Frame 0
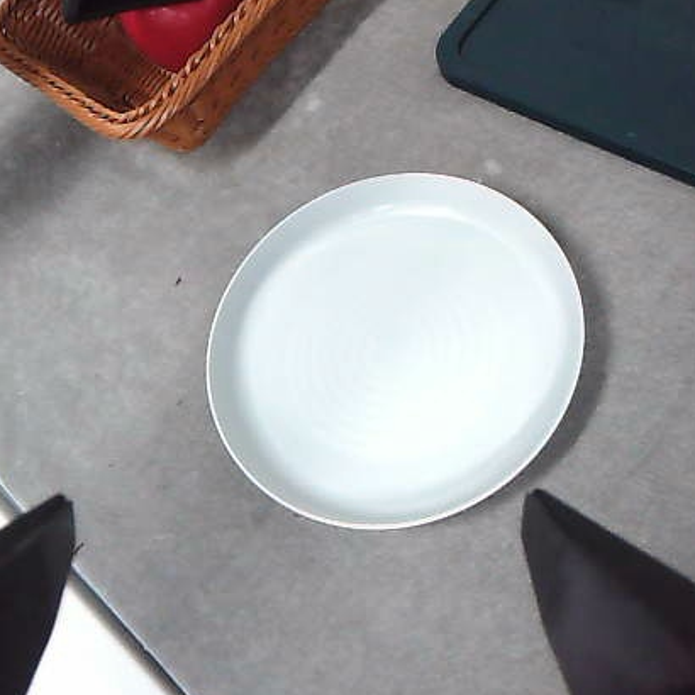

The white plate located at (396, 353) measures 18.5 cm across.
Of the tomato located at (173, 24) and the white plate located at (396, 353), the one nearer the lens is the white plate.
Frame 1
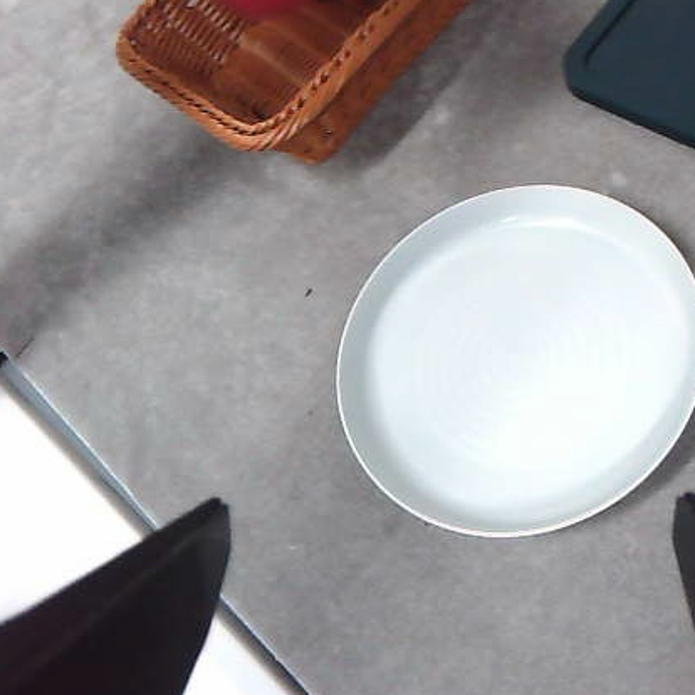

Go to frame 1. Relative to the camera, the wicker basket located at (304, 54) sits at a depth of 52.5 cm.
